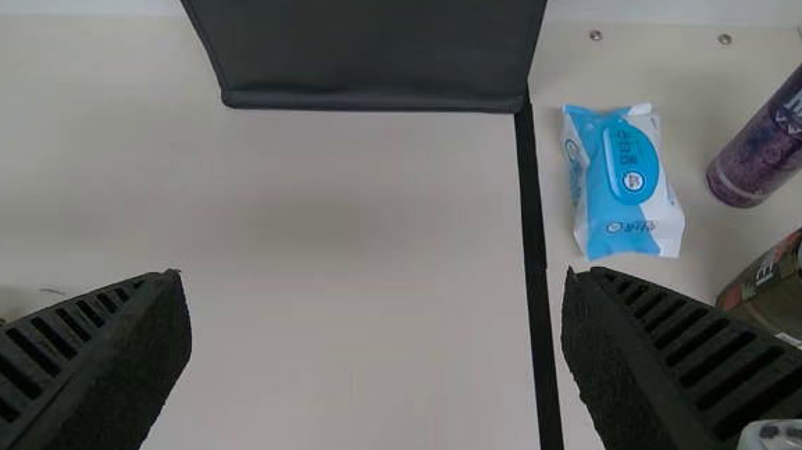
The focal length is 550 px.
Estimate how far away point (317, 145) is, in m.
0.523
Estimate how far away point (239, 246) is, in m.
0.478
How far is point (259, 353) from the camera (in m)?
0.439
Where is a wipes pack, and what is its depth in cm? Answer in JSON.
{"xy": [628, 211], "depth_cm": 44.0}
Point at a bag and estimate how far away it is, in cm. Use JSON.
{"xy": [320, 13], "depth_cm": 44.0}
